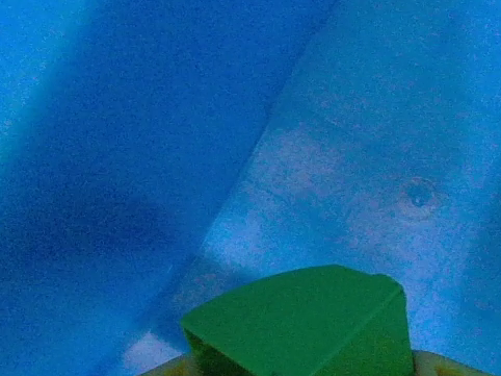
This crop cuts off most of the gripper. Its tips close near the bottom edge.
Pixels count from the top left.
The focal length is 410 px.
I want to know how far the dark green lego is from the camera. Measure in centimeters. 6.3 centimetres, roughly.
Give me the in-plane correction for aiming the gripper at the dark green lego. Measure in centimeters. Shift it 0.2 centimetres to the left and 2.6 centimetres up.
